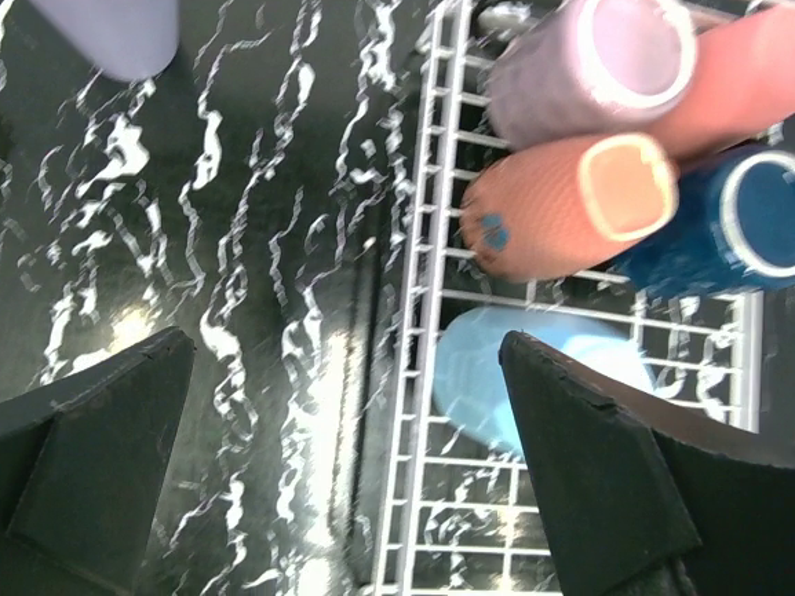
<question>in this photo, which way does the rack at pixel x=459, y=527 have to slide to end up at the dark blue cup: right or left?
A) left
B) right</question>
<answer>B</answer>
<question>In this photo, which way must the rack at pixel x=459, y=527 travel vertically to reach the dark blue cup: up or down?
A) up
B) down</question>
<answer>A</answer>
